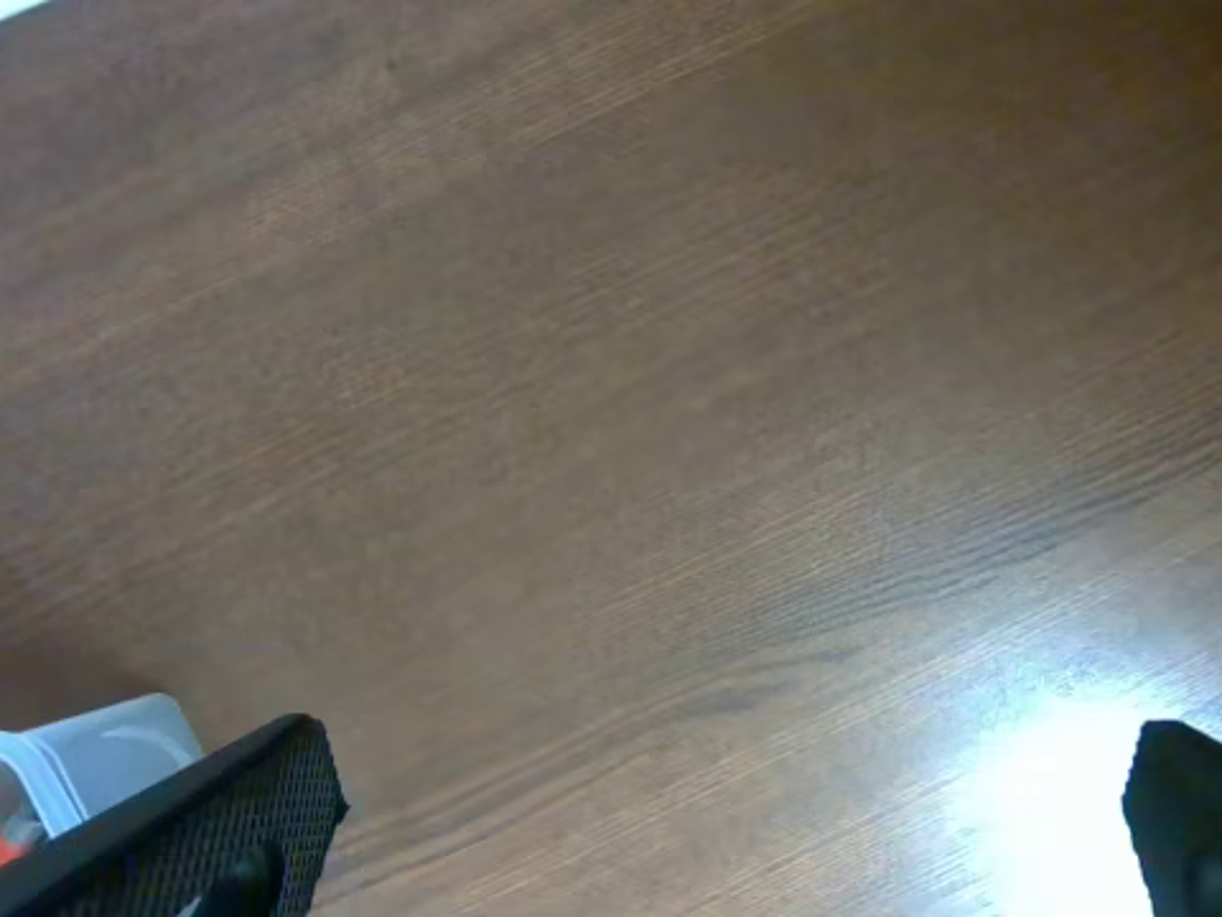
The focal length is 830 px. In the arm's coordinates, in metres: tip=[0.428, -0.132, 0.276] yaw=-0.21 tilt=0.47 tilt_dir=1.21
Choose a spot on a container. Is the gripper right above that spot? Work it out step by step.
Container: at (128, 742)
Spot straight below the gripper: (677, 554)
Offset right in the image ~ -0.233 m
Offset up in the image ~ -0.079 m
Image right, in the arm's axes = (cos(yaw), sin(yaw)) = (cos(-0.21), sin(-0.21)) = (0.978, -0.208)
Image up, in the arm's axes = (-sin(yaw), cos(yaw)) = (0.208, 0.978)
Move = offset right * image right + offset up * image up = -0.233 * (0.978, -0.208) + (-0.079) * (0.208, 0.978) = (-0.244, -0.029) m
Target = tip + move = (0.428, -0.132) + (-0.244, -0.029) = (0.184, -0.161) m
Length of the move = sqrt((-0.244)**2 + (-0.029)**2) = 0.246 m
Lined up (within 0.02 m)? 0.246 >= 0.02, so no
